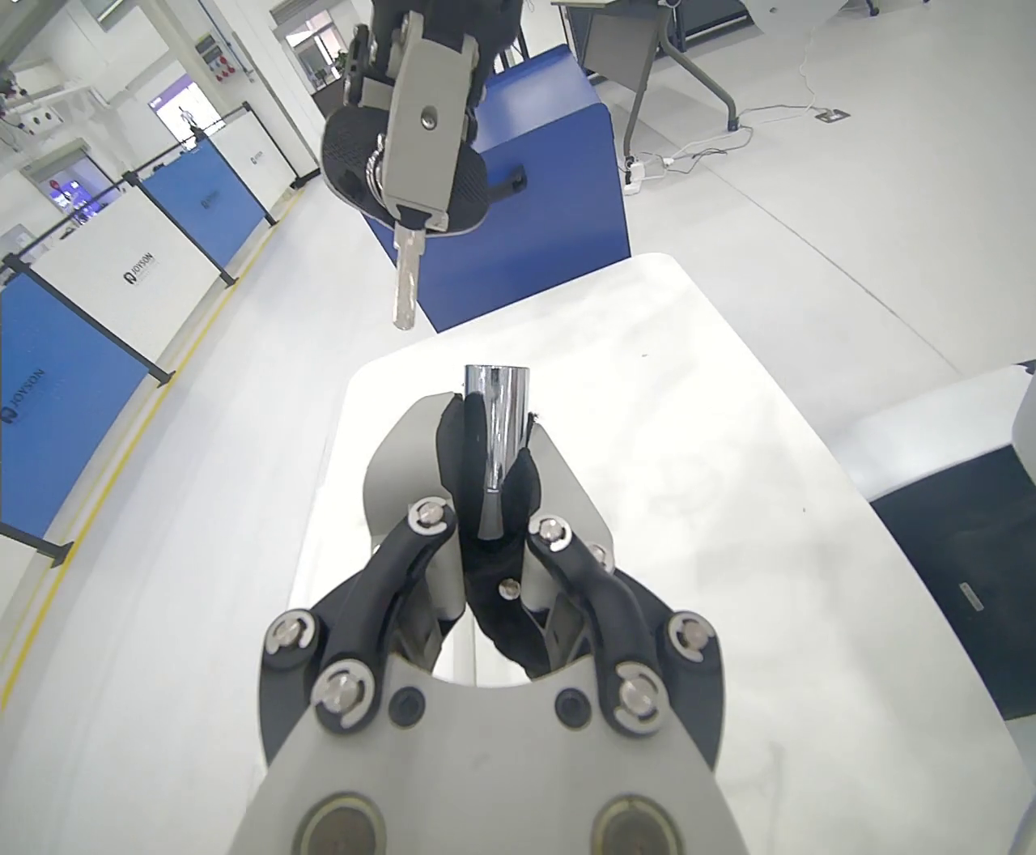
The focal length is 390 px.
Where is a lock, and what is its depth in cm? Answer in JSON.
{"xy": [498, 403], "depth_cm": 10.9}
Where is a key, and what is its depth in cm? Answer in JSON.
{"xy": [404, 279], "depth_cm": 13.3}
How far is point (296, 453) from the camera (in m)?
1.712
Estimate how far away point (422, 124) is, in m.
0.112
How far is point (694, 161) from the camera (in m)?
1.899
